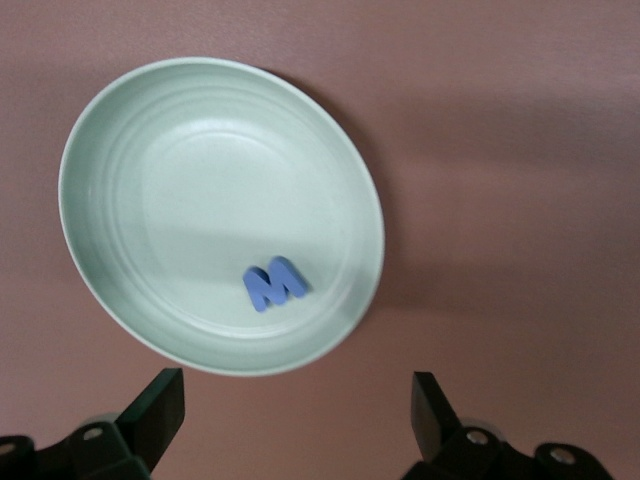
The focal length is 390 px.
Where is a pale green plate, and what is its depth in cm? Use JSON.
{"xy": [203, 170], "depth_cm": 24.0}
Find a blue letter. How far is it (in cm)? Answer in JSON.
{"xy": [265, 289], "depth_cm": 25.5}
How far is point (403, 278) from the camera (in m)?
0.252
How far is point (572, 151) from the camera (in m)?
0.211
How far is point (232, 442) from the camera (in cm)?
33.2
